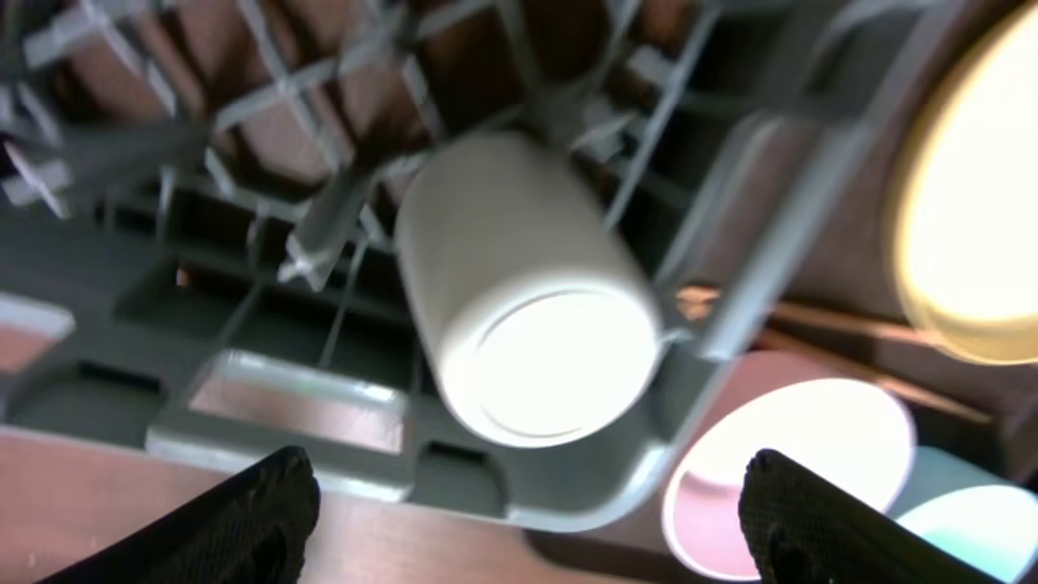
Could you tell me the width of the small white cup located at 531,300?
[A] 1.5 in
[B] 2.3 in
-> [B] 2.3 in
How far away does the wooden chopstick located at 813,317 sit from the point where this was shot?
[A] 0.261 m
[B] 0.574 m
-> [A] 0.261 m
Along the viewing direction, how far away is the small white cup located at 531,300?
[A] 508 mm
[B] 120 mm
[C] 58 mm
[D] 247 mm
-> [B] 120 mm
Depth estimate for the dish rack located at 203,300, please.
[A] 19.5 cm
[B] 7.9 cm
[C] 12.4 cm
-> [A] 19.5 cm
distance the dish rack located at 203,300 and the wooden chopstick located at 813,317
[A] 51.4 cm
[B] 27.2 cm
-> [B] 27.2 cm
